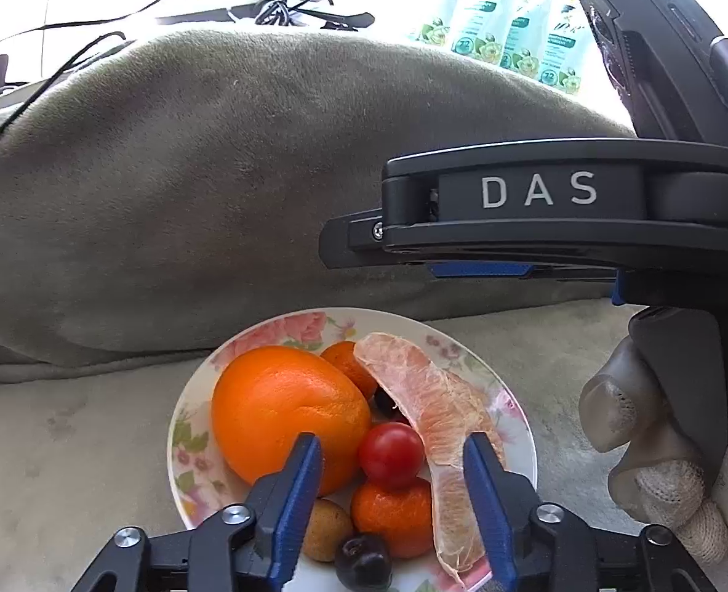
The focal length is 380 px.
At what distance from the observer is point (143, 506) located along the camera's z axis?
0.468 ft

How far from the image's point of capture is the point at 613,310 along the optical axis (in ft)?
1.14

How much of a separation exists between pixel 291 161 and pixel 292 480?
14.6 cm

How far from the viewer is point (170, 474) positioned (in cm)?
13.2

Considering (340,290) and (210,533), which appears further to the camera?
(340,290)

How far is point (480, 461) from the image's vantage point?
0.09m

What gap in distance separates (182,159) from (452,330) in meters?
0.22

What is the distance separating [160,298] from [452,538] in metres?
0.20

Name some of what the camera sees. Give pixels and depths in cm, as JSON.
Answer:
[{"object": "grey cushion", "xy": [215, 194], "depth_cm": 16.9}, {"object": "floral plate", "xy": [215, 492], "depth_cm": 13.9}, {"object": "peeled pomelo segment", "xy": [439, 421], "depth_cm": 14.6}, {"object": "small brown fruit", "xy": [326, 529], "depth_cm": 12.3}]

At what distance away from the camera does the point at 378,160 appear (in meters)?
0.20

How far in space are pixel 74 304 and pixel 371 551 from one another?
212 mm

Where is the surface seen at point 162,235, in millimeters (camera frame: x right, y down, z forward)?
(-102, -33, 171)

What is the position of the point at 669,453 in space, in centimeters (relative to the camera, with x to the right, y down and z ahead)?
(8.0, 3.9, 6.9)

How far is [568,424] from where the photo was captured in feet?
0.71

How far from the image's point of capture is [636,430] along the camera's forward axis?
7.8 centimetres

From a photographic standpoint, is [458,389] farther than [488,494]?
Yes

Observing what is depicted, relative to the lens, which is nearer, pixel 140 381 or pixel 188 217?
pixel 188 217

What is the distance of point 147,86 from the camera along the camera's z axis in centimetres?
12.9
